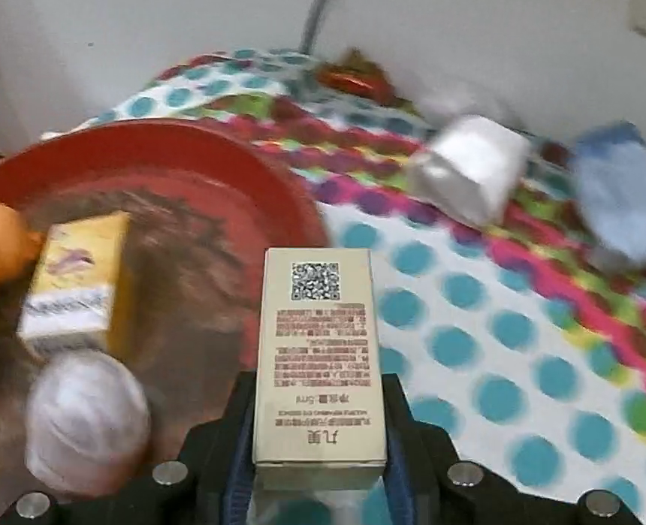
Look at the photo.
distance from camera to point [243, 218]?
The camera is 11.4 inches from point [243, 218].
What's the range from the camera to point [55, 372]?
About 6.4 inches from the camera.
How far apart, point to point, are point [488, 206] and point [375, 144]?
Just about 4.8 inches.
